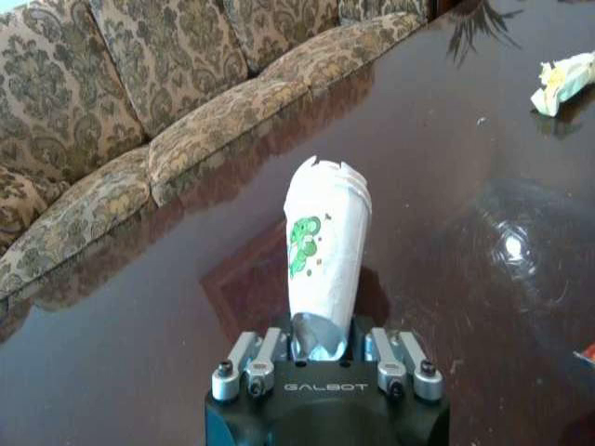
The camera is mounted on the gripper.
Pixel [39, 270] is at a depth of 78.8 cm.
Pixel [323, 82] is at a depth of 98.8 cm.
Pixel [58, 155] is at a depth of 118.1 cm.
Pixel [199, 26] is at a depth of 132.0 cm.
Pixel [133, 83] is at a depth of 126.0 cm.
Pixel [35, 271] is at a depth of 78.7 cm.
